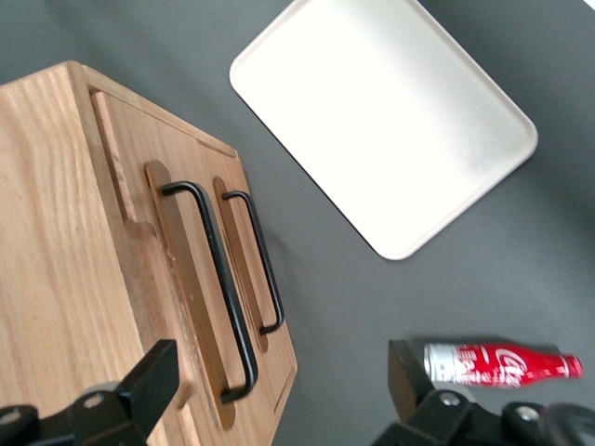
Input: So which is further, the surface at (569, 133) or the surface at (223, 253)?
Output: The surface at (569, 133) is the more distant one.
Input: What's the camera's distance to the surface at (461, 135)?
Output: Looks like 49.7cm.
Input: Compute the norm of the vector from the surface at (234, 331) to the surface at (223, 253).
Output: Roughly 6.4cm.
Input: depth from camera for the surface at (381, 388)
Output: The surface at (381, 388) sits about 53.0cm away.
